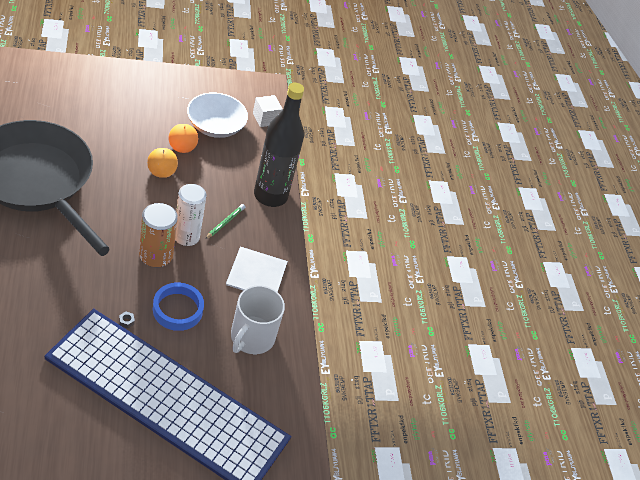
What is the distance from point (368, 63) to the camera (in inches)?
145.05

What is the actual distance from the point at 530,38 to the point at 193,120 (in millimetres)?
2530

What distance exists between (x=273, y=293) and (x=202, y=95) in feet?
1.99

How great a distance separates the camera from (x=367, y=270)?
294.9cm

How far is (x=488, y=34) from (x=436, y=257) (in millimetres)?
1435

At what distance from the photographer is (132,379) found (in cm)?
152.2

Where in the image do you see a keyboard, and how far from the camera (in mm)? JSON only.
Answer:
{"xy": [168, 399], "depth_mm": 1512}

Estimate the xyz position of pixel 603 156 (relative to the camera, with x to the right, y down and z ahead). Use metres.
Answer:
(1.170, -0.345, 3.606)

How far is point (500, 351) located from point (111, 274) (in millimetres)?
1557

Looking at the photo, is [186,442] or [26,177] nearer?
[186,442]

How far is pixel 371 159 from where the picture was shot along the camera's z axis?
10.847 ft

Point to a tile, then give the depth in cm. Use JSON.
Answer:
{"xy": [256, 270], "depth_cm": 174.8}

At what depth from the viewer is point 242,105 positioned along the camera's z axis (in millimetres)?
2001

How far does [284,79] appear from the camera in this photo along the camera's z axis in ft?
7.07

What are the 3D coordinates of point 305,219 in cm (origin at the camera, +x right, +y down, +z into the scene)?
(-5.0, -7.1, 304.0)

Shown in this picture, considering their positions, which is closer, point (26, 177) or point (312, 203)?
point (26, 177)

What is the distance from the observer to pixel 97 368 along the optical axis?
1.52 m

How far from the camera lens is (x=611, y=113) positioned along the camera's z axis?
3.81 metres

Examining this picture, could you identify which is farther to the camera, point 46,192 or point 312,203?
point 312,203
